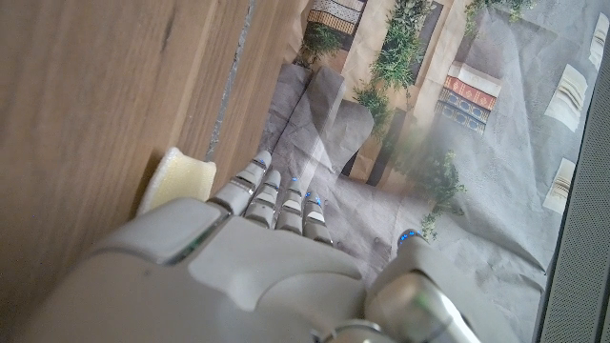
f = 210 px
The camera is 11 centimeters above the table.
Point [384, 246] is 37 centimeters above the table.
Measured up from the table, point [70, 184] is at 0 centimeters.
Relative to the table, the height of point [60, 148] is 0 centimeters.
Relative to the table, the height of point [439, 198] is 47 centimeters.
